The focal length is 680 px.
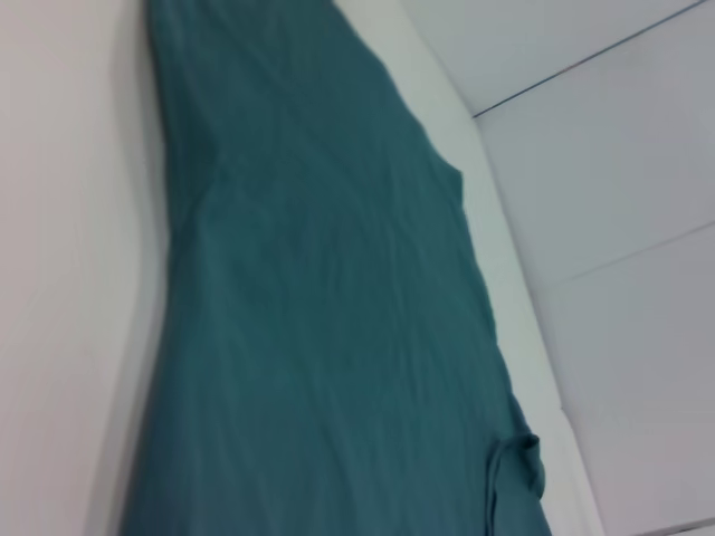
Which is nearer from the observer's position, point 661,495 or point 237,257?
point 237,257

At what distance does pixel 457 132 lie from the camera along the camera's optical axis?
3.430 ft

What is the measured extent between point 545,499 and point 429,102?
53.1 centimetres

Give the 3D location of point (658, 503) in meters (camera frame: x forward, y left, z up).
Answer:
(0.856, -0.384, -0.288)

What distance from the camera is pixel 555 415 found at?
892 millimetres

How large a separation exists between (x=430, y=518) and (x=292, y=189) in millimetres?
220

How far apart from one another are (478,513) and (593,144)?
781 mm

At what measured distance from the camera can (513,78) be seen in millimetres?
1178

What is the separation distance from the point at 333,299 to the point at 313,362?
64mm

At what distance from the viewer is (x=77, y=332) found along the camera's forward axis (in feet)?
0.765

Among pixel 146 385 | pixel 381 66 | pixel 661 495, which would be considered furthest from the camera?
pixel 661 495

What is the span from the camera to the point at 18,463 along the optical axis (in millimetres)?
195

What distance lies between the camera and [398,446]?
41.4cm

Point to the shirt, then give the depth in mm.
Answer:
[312, 334], 368 mm

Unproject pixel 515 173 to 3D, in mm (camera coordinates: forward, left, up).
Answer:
(1166, -283, 170)

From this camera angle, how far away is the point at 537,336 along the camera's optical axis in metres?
0.998

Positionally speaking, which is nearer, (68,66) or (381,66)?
(68,66)

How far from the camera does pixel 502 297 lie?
2.888ft
